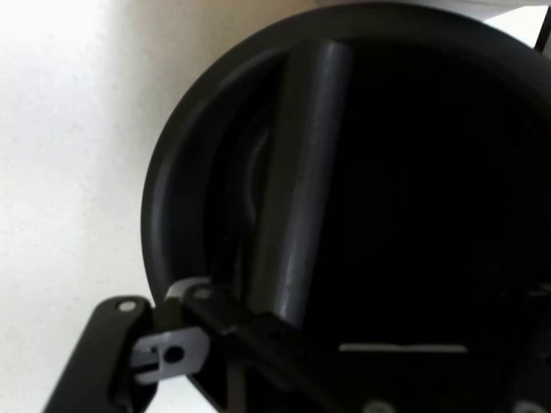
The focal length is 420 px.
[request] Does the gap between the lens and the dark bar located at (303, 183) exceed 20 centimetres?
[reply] nope
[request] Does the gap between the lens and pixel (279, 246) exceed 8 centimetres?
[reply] yep
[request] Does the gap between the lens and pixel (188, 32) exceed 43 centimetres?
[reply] nope
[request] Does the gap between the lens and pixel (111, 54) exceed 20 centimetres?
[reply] yep
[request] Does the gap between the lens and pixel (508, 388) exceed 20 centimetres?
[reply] nope
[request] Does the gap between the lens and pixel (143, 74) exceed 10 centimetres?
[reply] yep
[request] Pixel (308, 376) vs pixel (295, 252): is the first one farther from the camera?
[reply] nope
